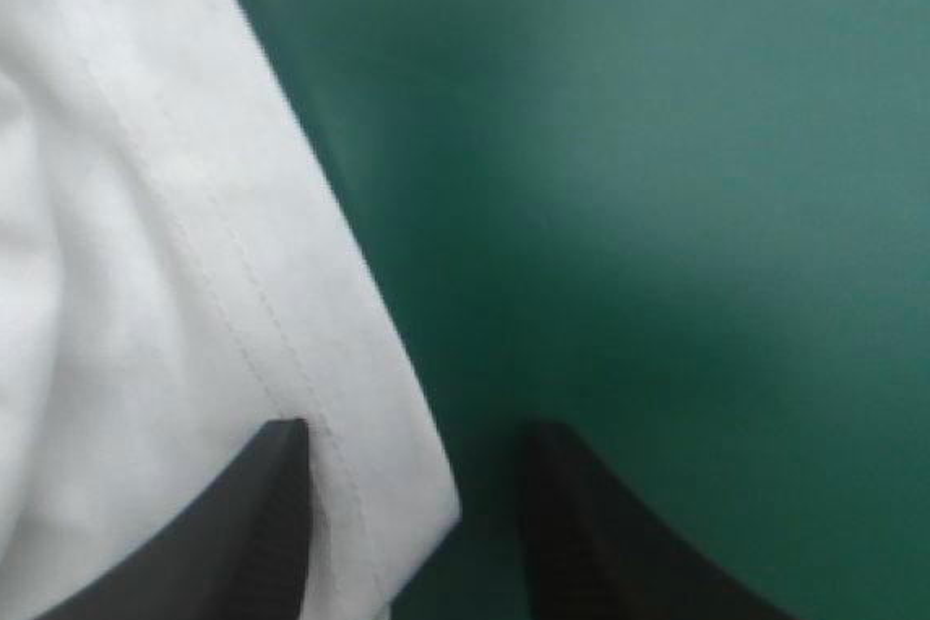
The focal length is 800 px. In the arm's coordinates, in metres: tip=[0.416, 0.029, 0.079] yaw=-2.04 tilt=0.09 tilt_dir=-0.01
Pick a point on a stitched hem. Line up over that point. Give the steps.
Stitched hem: at (362, 452)
Where the gripper would land: (418, 480)
Gap right in the picture ~ -0.008 m
Gap up in the picture ~ 0.006 m
Picture right, in the arm's axes = (cos(yaw), sin(yaw)) = (cos(-2.04), sin(-2.04)) = (-0.452, -0.892)
Picture up, in the arm's axes = (-sin(yaw), cos(yaw)) = (0.892, -0.452)
Move = gap right * picture right + gap up * picture up = -0.008 * (-0.452, -0.892) + 0.006 * (0.892, -0.452) = (0.009, 0.004) m
Goal = tip + move = (0.416, 0.029) + (0.009, 0.004) = (0.425, 0.033) m
Length of the move = sqrt(0.009**2 + 0.004**2) = 0.010 m
Lined up before moving (within 0.02 m)? 0.010 < 0.02, so yes
